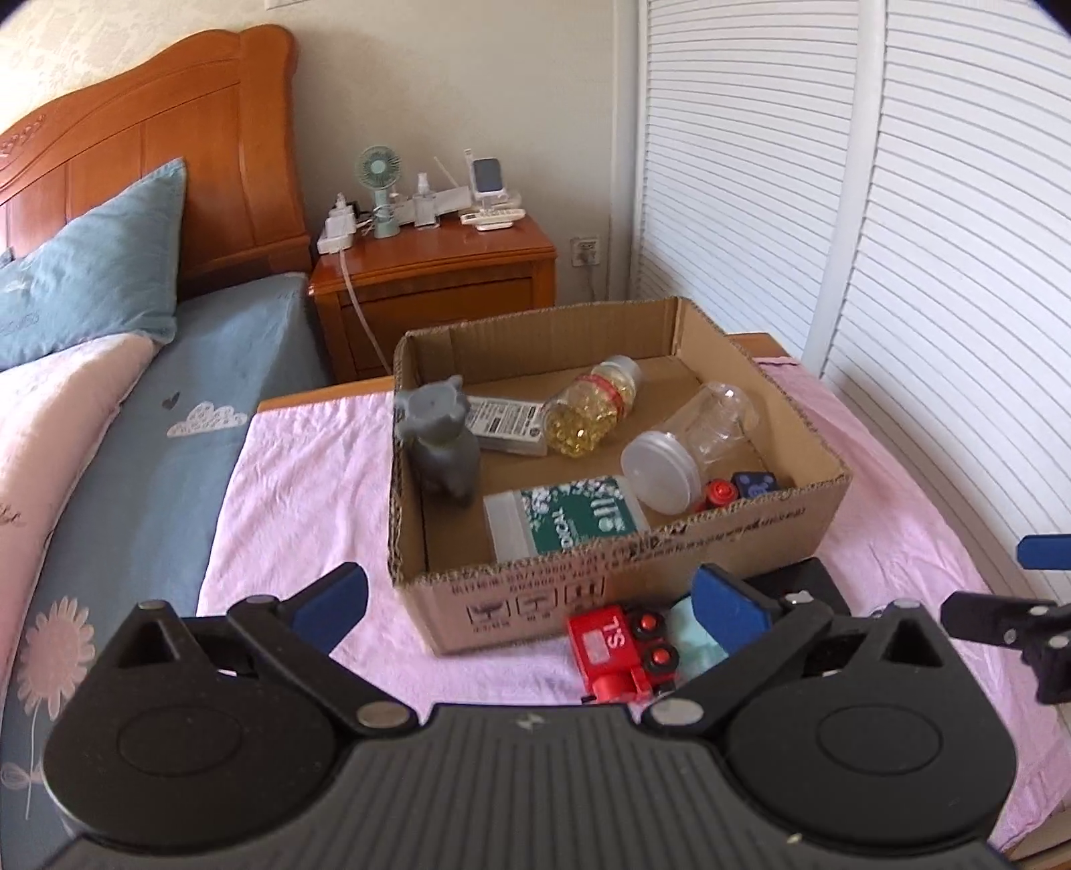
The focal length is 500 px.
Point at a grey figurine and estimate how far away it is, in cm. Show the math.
Pixel: (433, 430)
Edges: (425, 385), (448, 494)
Apparent size = sqrt((448 - 425)**2 + (494 - 385)**2) = 111 px
Actual size ~ 6.7 cm
Distance from the camera = focal length * actual size / apparent size = 500 * 6.7 / 111 = 30.2 cm
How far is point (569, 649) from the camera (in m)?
0.261
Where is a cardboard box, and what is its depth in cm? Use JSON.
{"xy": [466, 602], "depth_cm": 22.3}
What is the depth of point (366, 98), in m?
0.914
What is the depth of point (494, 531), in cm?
25.3
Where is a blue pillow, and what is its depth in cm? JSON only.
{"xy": [132, 285], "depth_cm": 66.7}
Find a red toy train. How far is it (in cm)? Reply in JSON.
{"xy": [626, 660], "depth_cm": 22.7}
